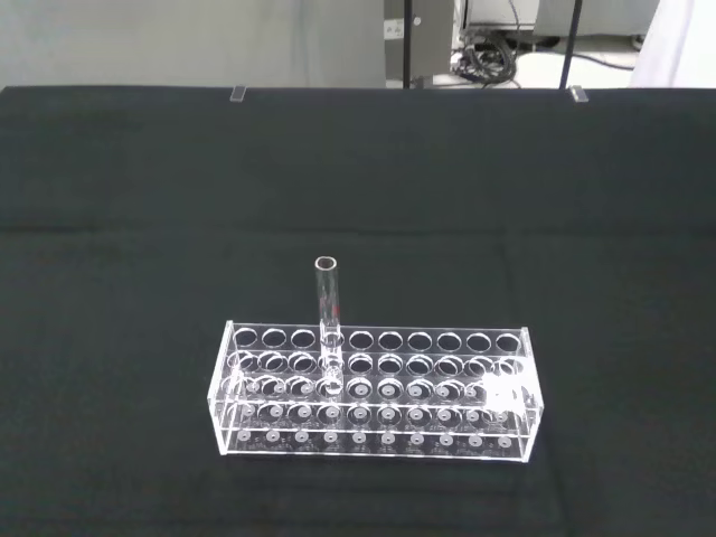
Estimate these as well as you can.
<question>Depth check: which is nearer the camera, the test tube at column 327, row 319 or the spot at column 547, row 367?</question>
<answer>The test tube at column 327, row 319.</answer>
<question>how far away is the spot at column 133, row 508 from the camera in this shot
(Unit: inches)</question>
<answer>About 20.8 in.</answer>
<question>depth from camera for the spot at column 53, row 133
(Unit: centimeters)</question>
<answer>About 93.3 cm.</answer>
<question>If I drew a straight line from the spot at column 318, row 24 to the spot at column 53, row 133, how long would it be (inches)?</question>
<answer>About 33.4 in.</answer>
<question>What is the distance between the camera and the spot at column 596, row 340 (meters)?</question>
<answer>About 0.653 m.</answer>
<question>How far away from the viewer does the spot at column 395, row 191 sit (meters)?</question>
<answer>About 0.832 m.</answer>
